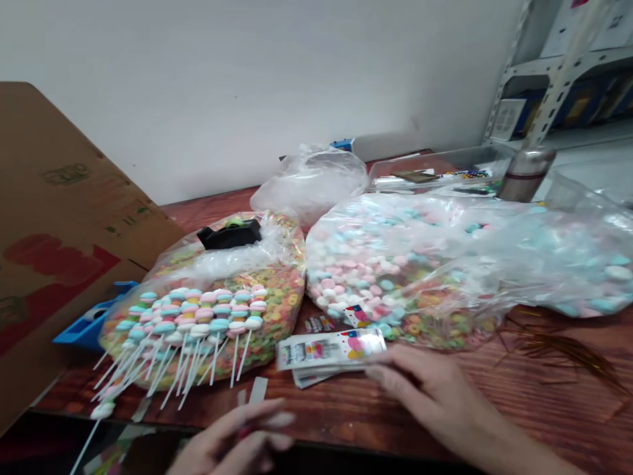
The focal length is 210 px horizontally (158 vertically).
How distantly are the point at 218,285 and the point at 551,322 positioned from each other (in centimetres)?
59.5

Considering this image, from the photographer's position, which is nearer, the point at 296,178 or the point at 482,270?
the point at 482,270

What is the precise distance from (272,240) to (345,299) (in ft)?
0.74

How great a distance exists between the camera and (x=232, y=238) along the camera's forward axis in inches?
19.38

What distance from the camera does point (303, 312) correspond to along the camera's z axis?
455 millimetres

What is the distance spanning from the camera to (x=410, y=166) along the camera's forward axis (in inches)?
31.26

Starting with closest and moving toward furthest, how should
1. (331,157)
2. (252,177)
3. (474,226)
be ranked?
(474,226)
(331,157)
(252,177)

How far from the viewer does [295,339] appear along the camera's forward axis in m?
0.36

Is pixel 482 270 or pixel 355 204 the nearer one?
pixel 482 270

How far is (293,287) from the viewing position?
0.40 metres

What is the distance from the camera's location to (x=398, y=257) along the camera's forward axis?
418 millimetres

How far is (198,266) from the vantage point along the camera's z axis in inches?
17.70

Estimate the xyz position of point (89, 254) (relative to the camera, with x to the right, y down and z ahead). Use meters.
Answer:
(-0.575, 0.057, 0.507)

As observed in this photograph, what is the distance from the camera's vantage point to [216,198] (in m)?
1.12

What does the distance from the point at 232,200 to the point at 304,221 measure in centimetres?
63.9

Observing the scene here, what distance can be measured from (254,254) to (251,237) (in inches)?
2.26

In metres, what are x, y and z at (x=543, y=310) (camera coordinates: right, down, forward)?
(0.371, 0.159, 0.349)

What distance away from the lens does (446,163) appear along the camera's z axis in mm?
776

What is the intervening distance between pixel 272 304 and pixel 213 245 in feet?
0.83

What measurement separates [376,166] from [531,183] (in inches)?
18.35

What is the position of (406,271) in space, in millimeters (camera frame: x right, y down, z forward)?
(172, 86, 404)

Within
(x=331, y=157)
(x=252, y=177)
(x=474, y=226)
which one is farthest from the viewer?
(x=252, y=177)

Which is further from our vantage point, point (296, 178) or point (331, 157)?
point (331, 157)
